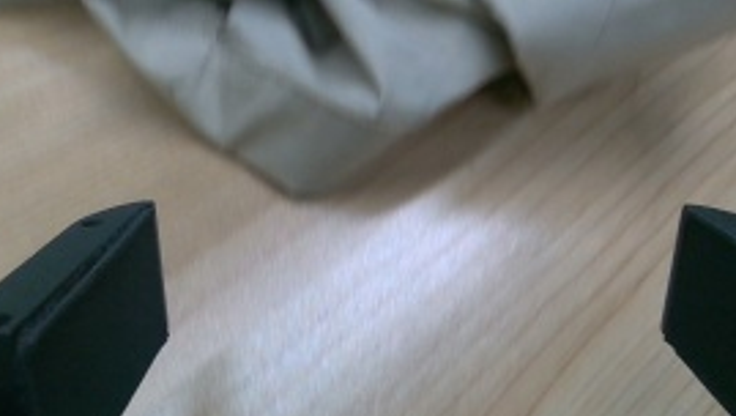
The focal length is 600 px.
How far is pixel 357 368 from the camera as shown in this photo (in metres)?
0.128

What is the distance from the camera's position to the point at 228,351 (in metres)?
0.127

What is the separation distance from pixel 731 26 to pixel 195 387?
14.5 centimetres

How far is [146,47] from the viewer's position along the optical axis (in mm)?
149

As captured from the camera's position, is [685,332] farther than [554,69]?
No

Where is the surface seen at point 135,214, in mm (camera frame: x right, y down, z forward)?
(-35, 1, 89)

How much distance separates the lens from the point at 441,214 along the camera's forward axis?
149mm

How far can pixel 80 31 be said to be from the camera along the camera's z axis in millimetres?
172

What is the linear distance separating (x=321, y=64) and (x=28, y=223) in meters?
0.079

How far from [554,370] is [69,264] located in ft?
0.330

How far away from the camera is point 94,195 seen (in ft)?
0.473

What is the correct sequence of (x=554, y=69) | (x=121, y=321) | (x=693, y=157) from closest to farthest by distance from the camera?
(x=121, y=321) → (x=554, y=69) → (x=693, y=157)

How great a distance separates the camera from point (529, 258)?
14.4 centimetres

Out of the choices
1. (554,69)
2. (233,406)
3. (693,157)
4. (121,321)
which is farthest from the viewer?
(693,157)

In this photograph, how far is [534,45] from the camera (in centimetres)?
13.7

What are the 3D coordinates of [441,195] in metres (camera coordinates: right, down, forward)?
(0.019, -0.003, 0.152)

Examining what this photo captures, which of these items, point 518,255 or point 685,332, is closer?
point 685,332

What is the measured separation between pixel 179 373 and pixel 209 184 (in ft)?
0.154

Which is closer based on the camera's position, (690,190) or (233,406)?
(233,406)

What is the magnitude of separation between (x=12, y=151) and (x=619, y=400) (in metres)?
0.156

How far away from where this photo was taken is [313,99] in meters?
0.137

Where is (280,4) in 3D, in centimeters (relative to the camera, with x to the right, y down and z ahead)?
(-2.3, -5.3, 15.3)
